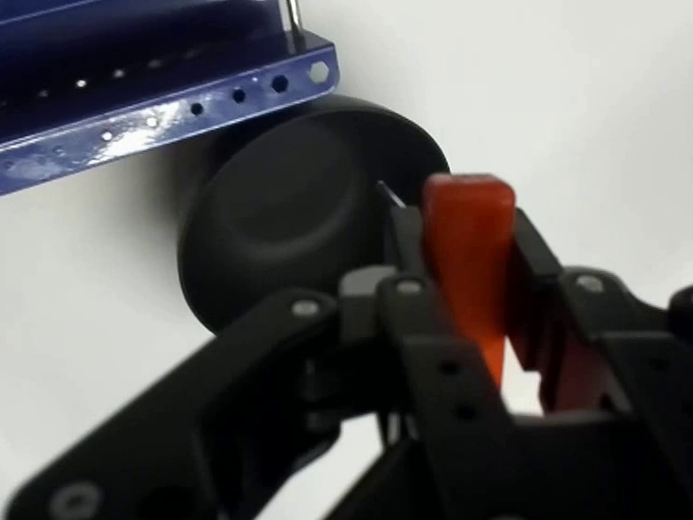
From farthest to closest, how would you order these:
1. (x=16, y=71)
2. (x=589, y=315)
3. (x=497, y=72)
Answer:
1. (x=497, y=72)
2. (x=16, y=71)
3. (x=589, y=315)

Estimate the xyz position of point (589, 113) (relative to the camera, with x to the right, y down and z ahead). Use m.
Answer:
(0.167, -0.101, 0.469)

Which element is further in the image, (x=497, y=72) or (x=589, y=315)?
(x=497, y=72)

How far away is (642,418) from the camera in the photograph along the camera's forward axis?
0.09m

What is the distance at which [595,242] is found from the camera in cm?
53.2

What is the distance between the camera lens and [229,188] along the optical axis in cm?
37.2

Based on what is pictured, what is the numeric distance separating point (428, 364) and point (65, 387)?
0.35 m

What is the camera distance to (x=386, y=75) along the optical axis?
1.299 feet

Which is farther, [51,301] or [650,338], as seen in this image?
[51,301]

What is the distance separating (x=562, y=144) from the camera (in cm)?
47.2

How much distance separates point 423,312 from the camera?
0.381 ft

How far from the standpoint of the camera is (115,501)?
0.267 feet

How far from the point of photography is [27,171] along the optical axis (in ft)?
0.92

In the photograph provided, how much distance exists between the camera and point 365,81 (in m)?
0.39

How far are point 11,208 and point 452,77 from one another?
255mm

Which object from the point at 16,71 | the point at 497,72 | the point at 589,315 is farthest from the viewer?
the point at 497,72

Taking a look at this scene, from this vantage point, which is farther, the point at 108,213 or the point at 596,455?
the point at 108,213

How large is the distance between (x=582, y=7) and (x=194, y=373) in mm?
406

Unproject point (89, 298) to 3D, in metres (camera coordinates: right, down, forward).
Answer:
(-0.140, 0.021, 0.379)

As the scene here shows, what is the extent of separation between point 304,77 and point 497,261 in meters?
0.19

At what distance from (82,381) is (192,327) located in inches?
2.66

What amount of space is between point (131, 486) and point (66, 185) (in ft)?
0.96

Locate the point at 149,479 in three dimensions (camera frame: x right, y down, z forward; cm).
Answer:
(-2.4, 2.7, 8.5)
